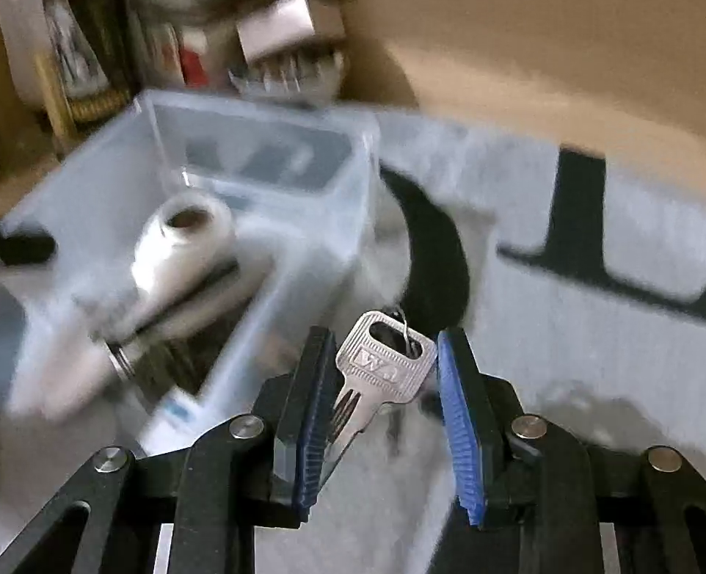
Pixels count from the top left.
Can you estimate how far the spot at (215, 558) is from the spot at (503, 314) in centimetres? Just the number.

21.5

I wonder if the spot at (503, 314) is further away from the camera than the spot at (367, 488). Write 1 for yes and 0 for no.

1

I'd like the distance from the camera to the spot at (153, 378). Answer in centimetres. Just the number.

19.0

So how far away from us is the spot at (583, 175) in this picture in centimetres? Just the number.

31.2

